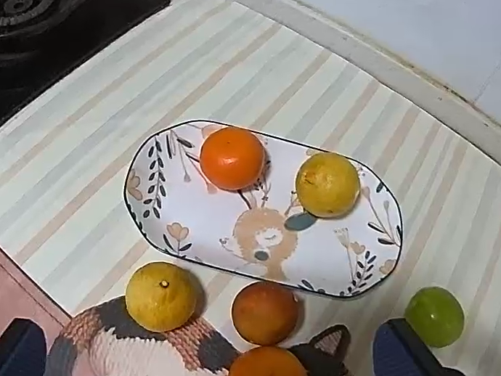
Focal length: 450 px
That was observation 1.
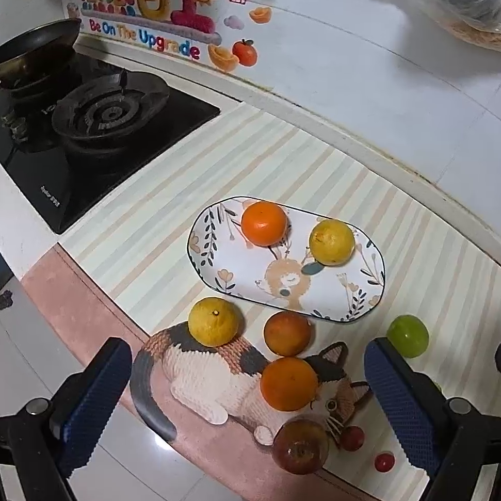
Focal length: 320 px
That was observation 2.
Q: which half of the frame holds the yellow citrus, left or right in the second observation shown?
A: right
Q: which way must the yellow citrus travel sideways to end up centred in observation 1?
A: left
